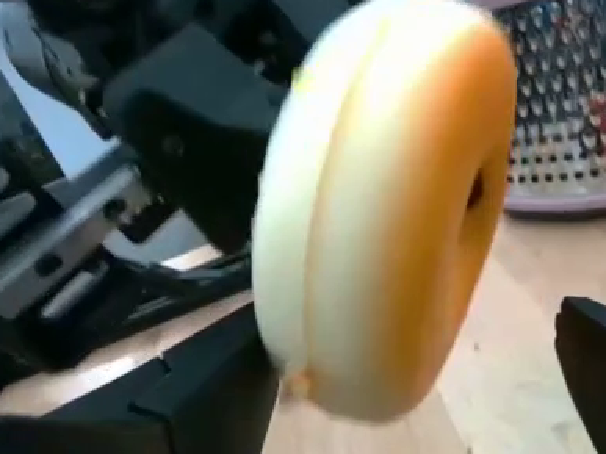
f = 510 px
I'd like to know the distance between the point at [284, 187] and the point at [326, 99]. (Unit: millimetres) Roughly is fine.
15
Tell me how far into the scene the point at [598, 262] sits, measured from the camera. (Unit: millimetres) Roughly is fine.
363
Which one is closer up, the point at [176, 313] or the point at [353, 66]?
point at [353, 66]
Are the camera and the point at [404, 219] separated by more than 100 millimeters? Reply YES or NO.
NO
